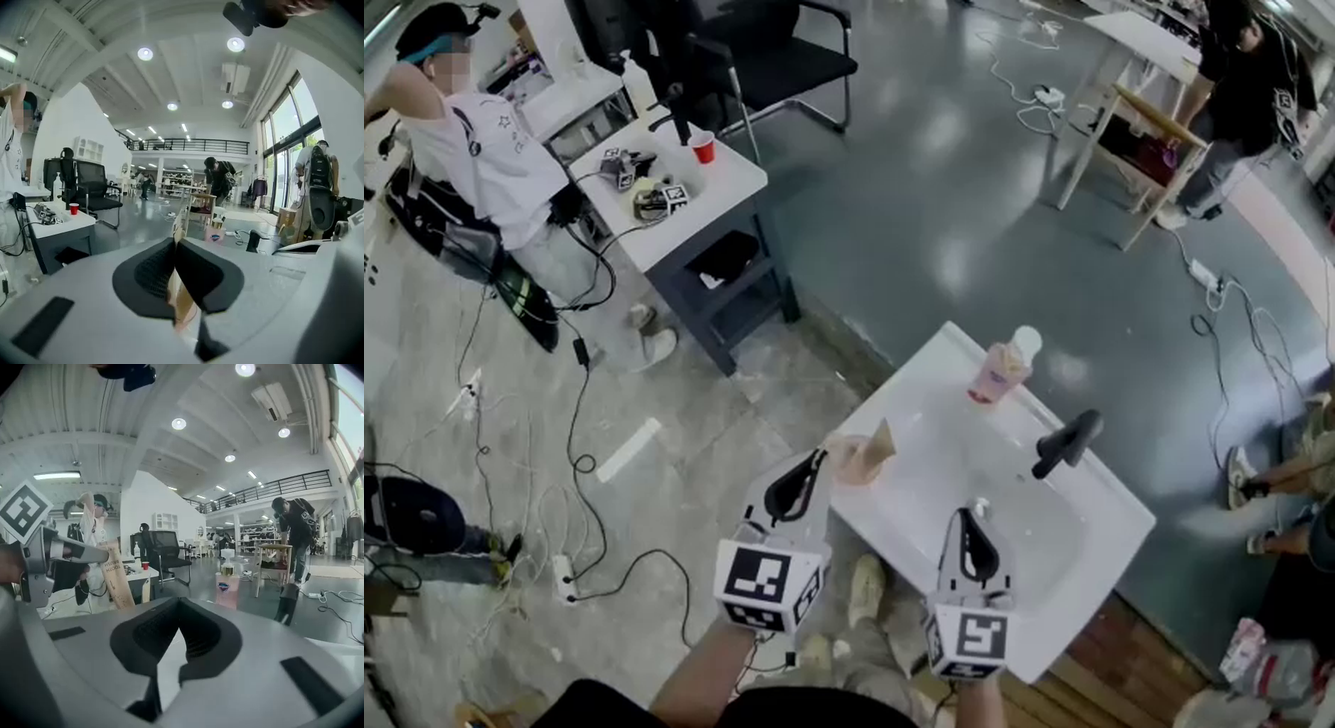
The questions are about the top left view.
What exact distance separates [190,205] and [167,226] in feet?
2.305

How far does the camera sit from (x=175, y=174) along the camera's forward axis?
6148mm

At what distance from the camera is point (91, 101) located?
2279mm

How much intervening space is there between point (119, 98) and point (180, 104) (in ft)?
12.033

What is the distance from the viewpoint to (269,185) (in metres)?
3.934

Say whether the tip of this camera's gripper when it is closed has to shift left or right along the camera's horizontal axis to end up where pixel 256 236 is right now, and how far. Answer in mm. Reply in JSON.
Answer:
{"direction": "right", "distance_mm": 279}

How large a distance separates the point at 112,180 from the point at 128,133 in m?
4.808

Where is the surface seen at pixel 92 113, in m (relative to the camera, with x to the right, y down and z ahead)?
(-2.831, -2.235, 2.463)

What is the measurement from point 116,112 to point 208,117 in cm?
598.6

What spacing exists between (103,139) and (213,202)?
13.041 feet

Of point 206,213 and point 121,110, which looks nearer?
point 206,213

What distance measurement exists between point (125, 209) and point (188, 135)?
5734 mm

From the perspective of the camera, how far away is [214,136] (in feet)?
18.648

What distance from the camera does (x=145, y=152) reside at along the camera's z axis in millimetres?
5956

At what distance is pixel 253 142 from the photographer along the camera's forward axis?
4.841 metres

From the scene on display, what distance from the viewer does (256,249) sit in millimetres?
316

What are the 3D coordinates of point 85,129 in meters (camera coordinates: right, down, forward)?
(-2.872, -1.585, 2.323)

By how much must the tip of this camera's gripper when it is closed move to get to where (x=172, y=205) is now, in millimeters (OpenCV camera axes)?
(-326, 765, 3508)

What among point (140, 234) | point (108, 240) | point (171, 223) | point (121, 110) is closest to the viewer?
point (108, 240)

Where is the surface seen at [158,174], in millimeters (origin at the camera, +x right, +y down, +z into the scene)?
(-1317, -429, 6034)

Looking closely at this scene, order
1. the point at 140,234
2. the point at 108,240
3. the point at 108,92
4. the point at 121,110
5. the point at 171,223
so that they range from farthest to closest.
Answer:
the point at 121,110 → the point at 108,92 → the point at 171,223 → the point at 140,234 → the point at 108,240

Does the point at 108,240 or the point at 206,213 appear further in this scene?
the point at 206,213

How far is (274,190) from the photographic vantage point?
137.07 inches

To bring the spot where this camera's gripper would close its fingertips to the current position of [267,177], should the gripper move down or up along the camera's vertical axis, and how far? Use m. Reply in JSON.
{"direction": "up", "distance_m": 0.257}

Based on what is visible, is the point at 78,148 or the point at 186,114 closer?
the point at 78,148

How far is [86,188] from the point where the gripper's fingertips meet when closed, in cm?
128.9

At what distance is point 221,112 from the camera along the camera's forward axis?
5345mm
